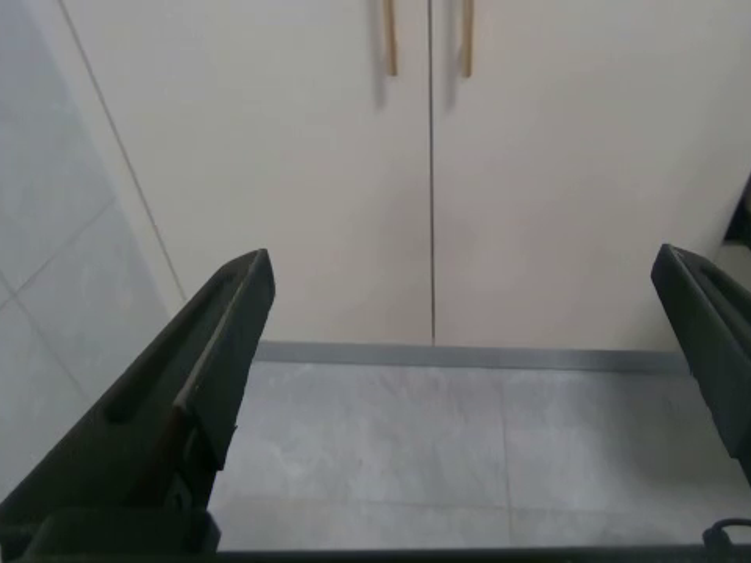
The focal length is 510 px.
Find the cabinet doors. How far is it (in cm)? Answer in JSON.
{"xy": [557, 157], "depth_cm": 66.8}
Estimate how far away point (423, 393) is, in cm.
98.3
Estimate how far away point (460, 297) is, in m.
0.845
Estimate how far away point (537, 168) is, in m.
0.679
